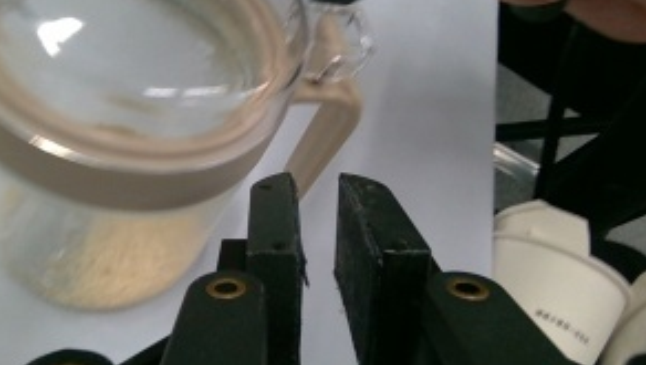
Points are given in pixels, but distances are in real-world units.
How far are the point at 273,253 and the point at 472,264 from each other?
197 millimetres

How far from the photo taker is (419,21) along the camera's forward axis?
34.6cm

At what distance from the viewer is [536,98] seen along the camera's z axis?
1.496 m

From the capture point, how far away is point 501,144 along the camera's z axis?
1.423 m

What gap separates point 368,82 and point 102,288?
193mm

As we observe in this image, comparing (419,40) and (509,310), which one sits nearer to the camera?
(509,310)

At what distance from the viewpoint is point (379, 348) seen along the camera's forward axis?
8.2 centimetres

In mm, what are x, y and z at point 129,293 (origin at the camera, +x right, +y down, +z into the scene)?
(-68, 39, 159)

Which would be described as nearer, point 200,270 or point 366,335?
point 366,335

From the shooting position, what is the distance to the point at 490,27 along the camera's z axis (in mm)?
383

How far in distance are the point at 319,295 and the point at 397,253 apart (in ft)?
0.428

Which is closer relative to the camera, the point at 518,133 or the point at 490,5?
the point at 490,5

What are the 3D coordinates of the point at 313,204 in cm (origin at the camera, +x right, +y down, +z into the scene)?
(-0.5, 1.1, 22.6)

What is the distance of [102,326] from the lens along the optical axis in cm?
15.7

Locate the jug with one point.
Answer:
(107,109)

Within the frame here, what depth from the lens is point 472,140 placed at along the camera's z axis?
1.001 ft

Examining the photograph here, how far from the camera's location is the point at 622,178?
41.8 centimetres

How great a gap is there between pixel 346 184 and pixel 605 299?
0.699ft
